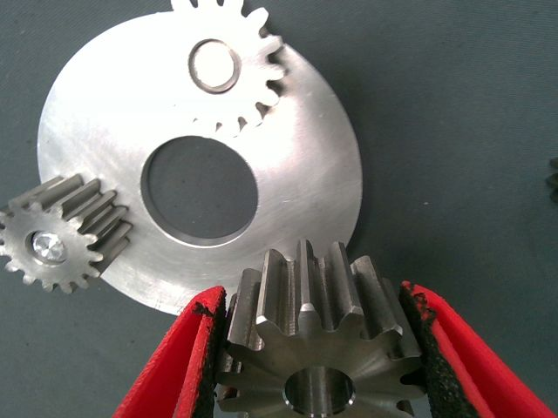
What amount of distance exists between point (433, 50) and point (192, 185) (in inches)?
4.47

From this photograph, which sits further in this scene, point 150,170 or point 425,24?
point 150,170

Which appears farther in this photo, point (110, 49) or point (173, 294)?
point (173, 294)

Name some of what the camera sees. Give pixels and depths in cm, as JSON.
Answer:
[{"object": "round steel plate", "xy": [104, 112], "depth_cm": 13.1}, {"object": "smaller gear", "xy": [317, 349], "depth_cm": 7.4}]

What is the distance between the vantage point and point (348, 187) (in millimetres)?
142

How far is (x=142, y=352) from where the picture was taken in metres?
0.195

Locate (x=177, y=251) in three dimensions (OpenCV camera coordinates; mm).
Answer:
(-51, 22, 158)

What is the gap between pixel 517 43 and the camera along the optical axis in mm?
125

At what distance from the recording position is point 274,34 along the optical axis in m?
0.125

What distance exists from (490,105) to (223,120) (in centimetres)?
10.7

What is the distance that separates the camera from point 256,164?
0.456ft

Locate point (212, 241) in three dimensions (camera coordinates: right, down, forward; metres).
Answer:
(-0.034, 0.018, 0.160)

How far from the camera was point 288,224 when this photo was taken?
0.150m

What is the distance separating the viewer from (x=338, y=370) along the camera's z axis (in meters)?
0.079

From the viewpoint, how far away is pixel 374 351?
0.074 metres

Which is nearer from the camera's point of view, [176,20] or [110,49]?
[176,20]

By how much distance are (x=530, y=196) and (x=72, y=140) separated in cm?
20.0

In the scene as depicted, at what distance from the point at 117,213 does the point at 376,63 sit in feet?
0.401
